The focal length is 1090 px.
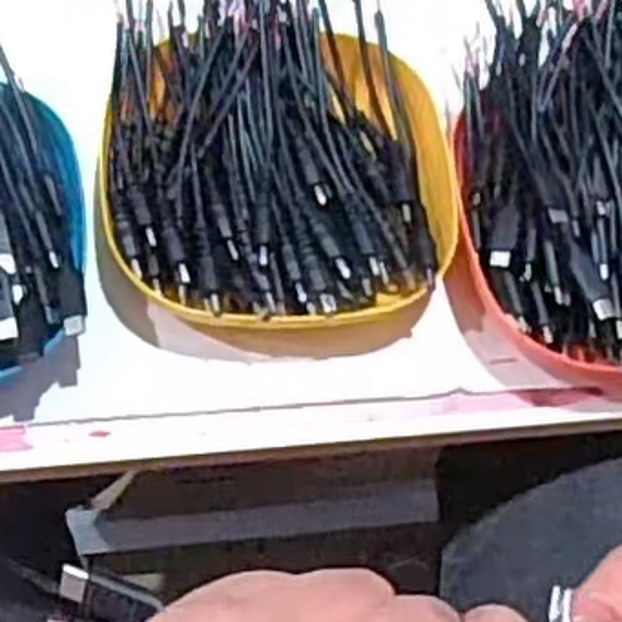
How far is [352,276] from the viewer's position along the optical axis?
0.414 meters

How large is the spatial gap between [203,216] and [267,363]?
6.2 cm

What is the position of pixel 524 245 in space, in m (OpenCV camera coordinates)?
(0.079, -0.024, 0.417)

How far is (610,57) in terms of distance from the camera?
1.514 feet

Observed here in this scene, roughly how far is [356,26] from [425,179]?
0.076 m

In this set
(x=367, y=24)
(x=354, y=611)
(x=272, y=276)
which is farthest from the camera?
(x=367, y=24)

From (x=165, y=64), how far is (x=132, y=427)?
0.497 ft

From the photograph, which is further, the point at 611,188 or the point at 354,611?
the point at 611,188

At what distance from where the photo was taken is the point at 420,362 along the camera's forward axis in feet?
1.419

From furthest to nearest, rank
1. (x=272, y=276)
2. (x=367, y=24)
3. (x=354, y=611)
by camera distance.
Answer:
(x=367, y=24)
(x=272, y=276)
(x=354, y=611)

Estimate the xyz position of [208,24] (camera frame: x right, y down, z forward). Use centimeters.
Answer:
(-4.2, -11.9, 44.9)

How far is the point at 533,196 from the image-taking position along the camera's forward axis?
42.1cm

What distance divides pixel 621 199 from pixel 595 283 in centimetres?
4.8

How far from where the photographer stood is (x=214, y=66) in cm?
44.0

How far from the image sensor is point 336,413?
0.418m

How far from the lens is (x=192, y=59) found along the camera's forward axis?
0.444 m

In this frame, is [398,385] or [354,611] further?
[398,385]

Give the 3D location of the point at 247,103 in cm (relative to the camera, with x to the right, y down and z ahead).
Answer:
(-2.6, -8.3, 43.5)

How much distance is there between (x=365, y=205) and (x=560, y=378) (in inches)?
4.00

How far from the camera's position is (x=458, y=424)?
422mm

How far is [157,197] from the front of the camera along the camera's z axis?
41.9 cm

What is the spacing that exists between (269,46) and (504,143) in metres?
0.101
